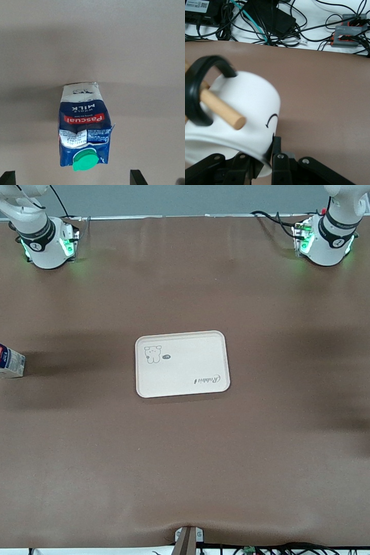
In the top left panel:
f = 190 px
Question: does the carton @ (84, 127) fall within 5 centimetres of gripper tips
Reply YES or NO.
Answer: NO

